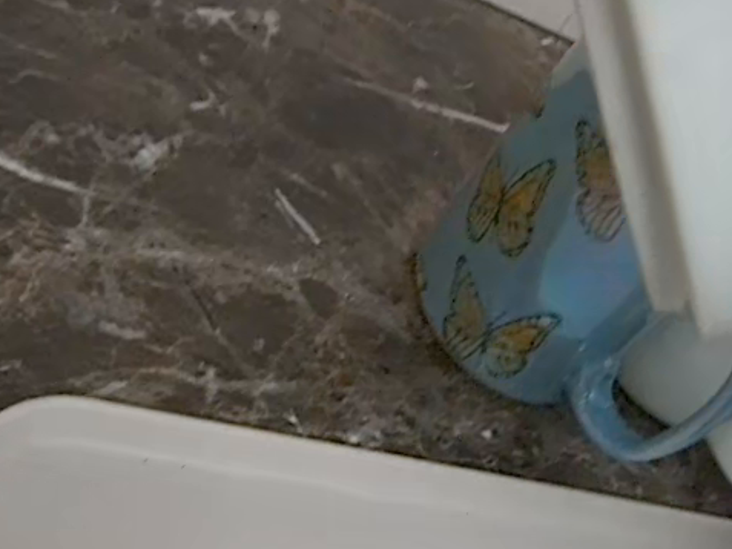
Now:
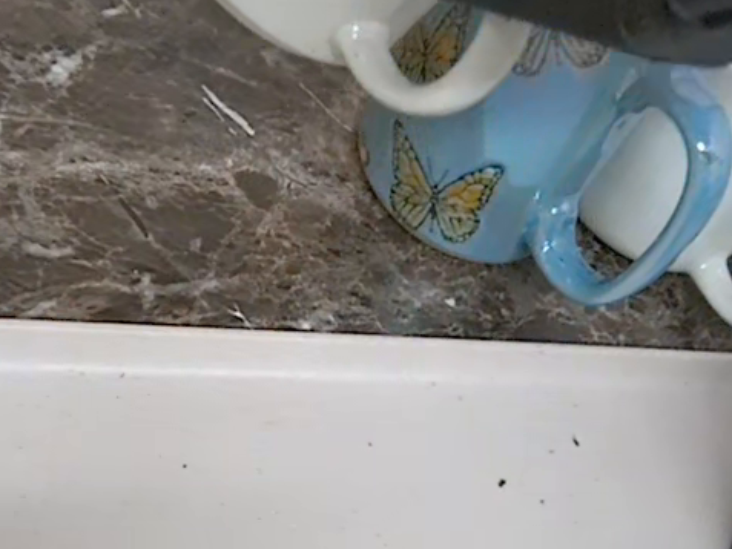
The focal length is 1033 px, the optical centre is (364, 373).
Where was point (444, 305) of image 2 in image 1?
[480, 437]
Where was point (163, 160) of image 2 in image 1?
[235, 257]
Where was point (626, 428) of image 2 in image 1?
out of view
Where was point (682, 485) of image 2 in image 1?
out of view
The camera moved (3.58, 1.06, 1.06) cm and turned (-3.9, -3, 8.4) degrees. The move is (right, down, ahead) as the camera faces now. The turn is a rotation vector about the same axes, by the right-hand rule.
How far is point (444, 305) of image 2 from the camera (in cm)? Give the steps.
Match in image 1: (480, 437)
Lens distortion: small
With the camera's turn undone = (480, 437) rotated by (3.9, 3, -8.4) degrees = (538, 345)
Shift in x = 538 − 444 = 94 px
Pixels from centre = 538 − 364 = 174 px
Depth = (focal length × move right − pixels from centre × move ahead) ÷ shift = (1033 × 3.58 − 174 × 1.06) ÷ 94 = (3698.14 − 184.44) ÷ 94 = 3513.7 ÷ 94 = 37.4 cm
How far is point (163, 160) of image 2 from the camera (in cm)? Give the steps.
Match in image 1: (235, 257)
Lens distortion: small, but non-square pixels can throw off triangulation
Depth ≈ 35.8 cm
